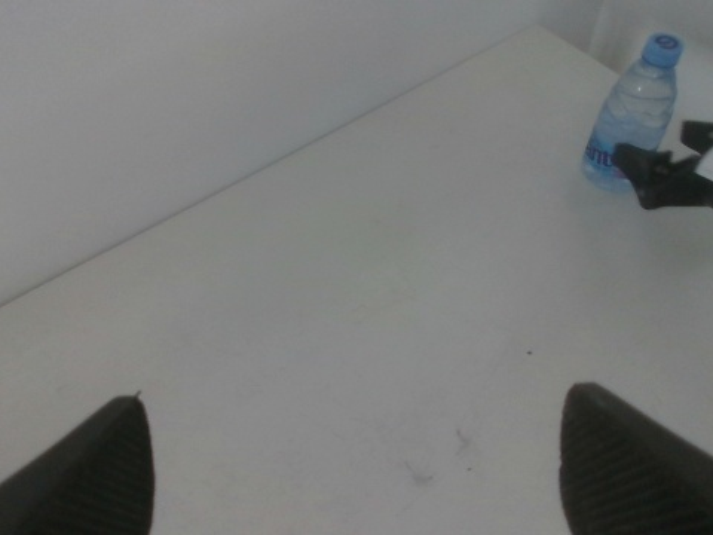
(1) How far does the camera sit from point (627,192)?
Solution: ~689 mm
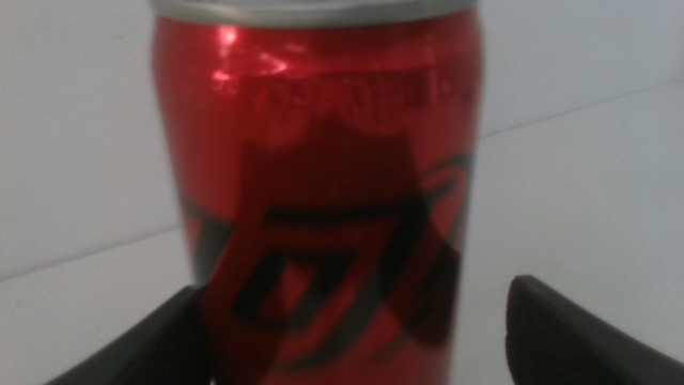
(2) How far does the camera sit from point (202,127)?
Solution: ~262 mm
